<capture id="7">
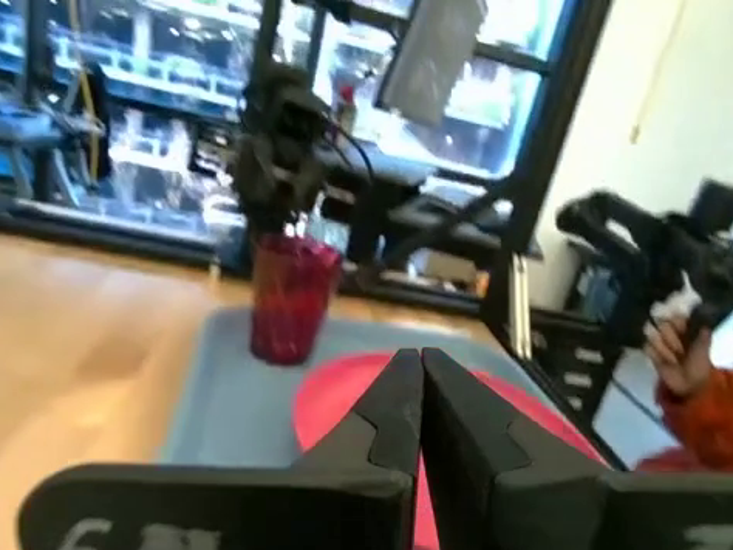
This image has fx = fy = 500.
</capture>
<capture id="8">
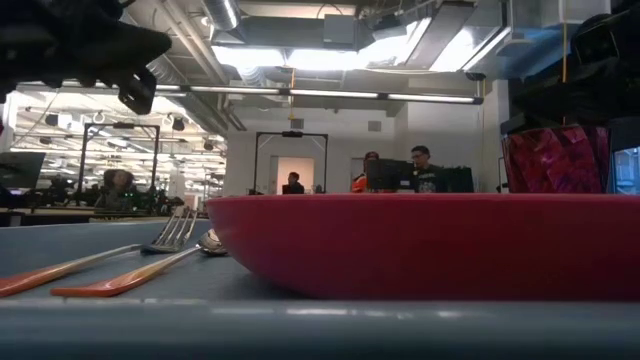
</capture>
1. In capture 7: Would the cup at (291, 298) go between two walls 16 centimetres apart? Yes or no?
yes
